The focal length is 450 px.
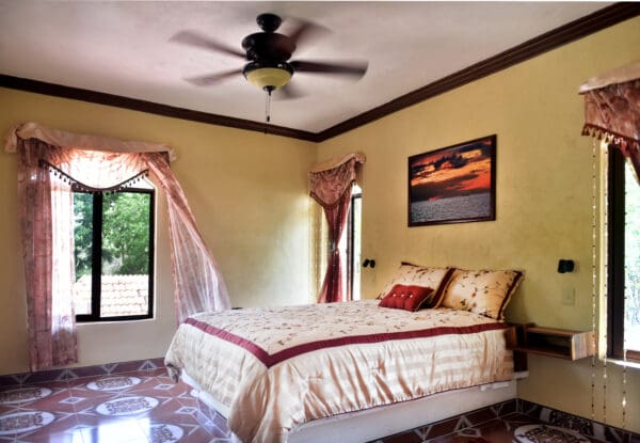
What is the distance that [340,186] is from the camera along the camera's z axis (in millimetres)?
5383

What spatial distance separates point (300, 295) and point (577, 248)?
11.4ft

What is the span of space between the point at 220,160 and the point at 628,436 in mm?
4440

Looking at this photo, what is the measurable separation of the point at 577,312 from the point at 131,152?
4.17 meters

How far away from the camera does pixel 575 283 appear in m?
3.05

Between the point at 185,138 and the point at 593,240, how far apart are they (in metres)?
4.05

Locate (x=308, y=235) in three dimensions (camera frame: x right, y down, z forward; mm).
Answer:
(-147, 182, 5938)

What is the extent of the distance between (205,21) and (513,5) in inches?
78.4

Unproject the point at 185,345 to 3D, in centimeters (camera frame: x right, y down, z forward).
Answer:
(-99, 91, 331)

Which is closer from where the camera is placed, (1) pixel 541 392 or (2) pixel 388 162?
(1) pixel 541 392

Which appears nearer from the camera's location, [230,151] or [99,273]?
[99,273]

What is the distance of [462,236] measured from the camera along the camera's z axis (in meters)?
3.91

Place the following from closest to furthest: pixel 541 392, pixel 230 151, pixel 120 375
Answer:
pixel 541 392, pixel 120 375, pixel 230 151

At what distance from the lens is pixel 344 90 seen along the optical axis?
4.38 m

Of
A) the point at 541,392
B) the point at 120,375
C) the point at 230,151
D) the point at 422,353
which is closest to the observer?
the point at 422,353

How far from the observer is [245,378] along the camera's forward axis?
91.7 inches

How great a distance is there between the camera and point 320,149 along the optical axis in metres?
6.02

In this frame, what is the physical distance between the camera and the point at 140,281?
15.6ft

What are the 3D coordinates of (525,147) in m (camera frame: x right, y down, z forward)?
(1.56, -0.56, 3.43)

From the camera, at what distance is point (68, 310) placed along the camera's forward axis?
167 inches

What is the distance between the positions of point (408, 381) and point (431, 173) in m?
2.16

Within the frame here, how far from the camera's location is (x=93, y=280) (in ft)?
14.8

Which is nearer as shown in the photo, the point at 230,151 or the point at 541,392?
the point at 541,392
